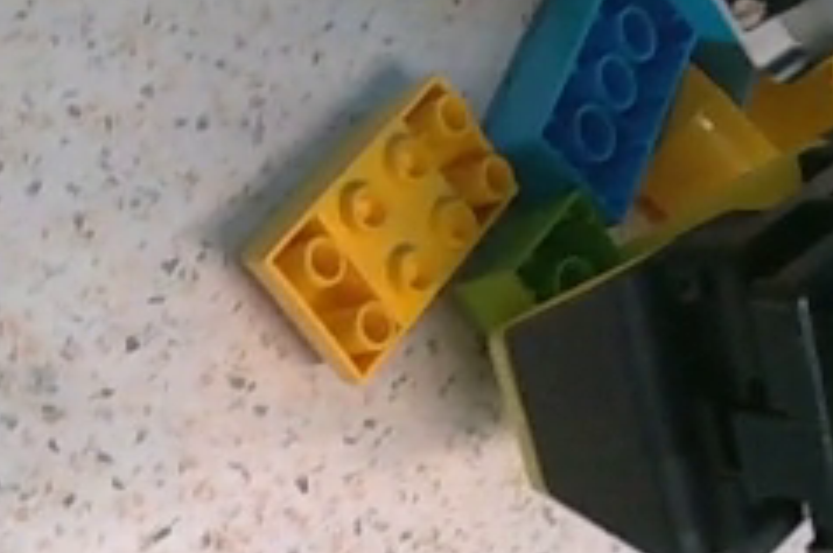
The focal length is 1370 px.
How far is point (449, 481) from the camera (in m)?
0.300
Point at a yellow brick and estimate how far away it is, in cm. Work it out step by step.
Pixel: (383, 229)
Endpoints: (329, 166), (445, 283)
Size in the image = sqrt((445 - 329)**2 + (283 - 166)**2) = 165 px
Real size ~ 3.3 cm
Depth = focal length * real size / size in the image = 1370 * 3.3 / 165 = 27.4 cm
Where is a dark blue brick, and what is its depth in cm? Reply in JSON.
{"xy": [600, 71], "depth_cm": 31.7}
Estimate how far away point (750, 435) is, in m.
0.228
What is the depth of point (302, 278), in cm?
25.4
